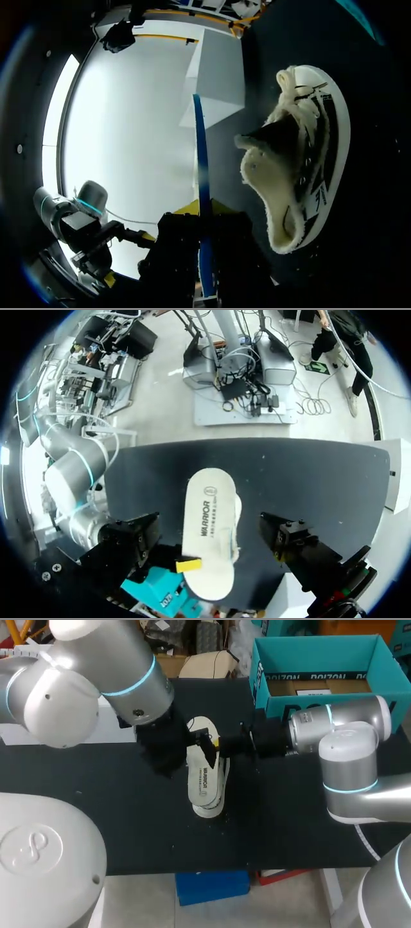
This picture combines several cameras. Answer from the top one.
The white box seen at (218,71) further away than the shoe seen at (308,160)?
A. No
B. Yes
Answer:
B. Yes
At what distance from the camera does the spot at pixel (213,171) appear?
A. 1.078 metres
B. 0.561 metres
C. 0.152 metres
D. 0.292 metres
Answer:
B. 0.561 metres
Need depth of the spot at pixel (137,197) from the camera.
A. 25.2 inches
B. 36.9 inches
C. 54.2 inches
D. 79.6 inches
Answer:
C. 54.2 inches
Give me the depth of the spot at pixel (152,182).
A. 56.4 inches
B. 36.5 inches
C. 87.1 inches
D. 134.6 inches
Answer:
A. 56.4 inches
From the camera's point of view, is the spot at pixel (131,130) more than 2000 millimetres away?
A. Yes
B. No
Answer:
B. No
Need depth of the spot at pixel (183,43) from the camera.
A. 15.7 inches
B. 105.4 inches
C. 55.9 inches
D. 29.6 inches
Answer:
C. 55.9 inches
